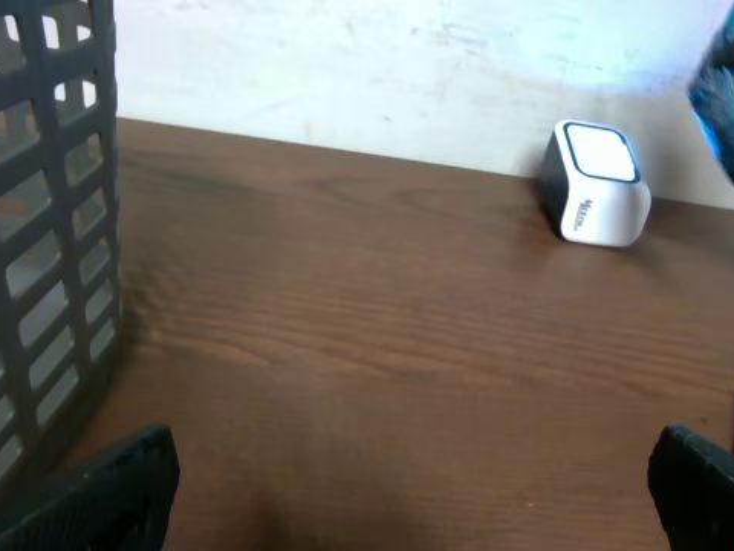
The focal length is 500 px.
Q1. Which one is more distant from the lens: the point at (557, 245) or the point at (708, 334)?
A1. the point at (557, 245)

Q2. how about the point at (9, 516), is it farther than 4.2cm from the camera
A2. yes

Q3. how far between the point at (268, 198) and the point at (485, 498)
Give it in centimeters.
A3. 33.4cm

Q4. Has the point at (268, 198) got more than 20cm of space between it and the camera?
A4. yes

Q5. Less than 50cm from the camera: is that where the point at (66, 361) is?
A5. yes

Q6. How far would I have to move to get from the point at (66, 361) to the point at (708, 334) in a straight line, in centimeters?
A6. 45.0cm

